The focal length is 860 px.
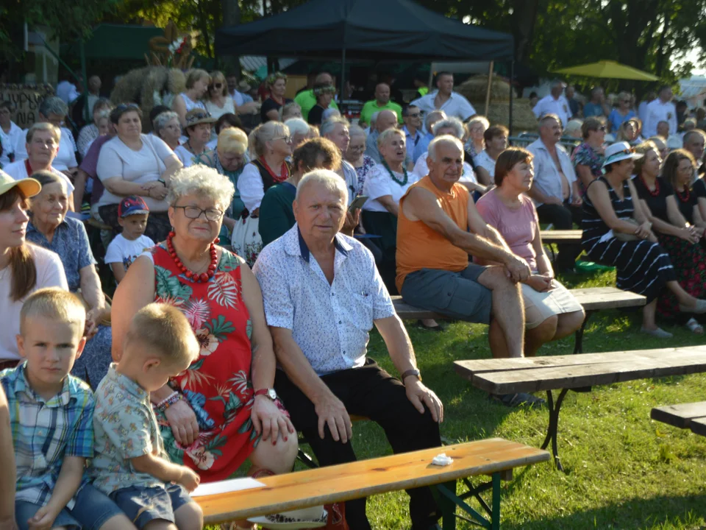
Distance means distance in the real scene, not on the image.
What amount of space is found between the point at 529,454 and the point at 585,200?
4.71 m

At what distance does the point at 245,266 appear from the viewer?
357 centimetres

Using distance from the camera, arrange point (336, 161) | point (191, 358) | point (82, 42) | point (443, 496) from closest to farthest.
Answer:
point (191, 358) < point (443, 496) < point (336, 161) < point (82, 42)

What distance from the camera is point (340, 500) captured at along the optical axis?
2.84 metres

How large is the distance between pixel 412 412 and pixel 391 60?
39.3 feet

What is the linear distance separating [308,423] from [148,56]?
32.7 feet

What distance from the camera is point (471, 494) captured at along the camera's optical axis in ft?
11.2

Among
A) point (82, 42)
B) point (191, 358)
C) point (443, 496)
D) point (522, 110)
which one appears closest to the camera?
point (191, 358)

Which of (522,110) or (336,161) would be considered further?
(522,110)

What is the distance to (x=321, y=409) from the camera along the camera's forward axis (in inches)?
136

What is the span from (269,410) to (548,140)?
21.8 ft

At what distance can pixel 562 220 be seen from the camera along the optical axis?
8.98m

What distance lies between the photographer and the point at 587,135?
952 cm

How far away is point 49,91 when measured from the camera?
11853 millimetres

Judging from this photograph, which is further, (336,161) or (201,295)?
(336,161)

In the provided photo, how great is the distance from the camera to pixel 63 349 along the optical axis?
2.45m

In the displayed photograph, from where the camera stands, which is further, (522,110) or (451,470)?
(522,110)

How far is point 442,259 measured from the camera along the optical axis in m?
5.38

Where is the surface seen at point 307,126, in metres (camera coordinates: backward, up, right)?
(-7.26, 1.18, -0.39)

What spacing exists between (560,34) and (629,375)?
31519 millimetres

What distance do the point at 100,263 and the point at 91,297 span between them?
3179 millimetres

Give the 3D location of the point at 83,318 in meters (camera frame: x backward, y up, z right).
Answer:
(-2.54, -0.16, -0.80)

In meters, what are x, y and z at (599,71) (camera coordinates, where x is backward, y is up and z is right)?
(-24.19, 5.46, 6.96)
